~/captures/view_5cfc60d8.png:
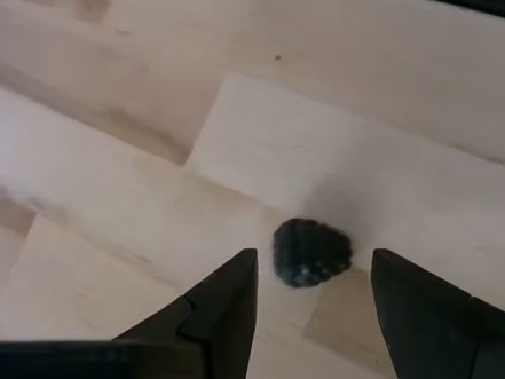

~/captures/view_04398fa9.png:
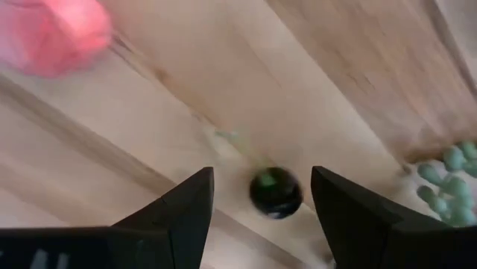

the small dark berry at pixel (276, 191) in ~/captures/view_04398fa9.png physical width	2.7 centimetres.
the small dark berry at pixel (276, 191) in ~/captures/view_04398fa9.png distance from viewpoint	11.6 centimetres.
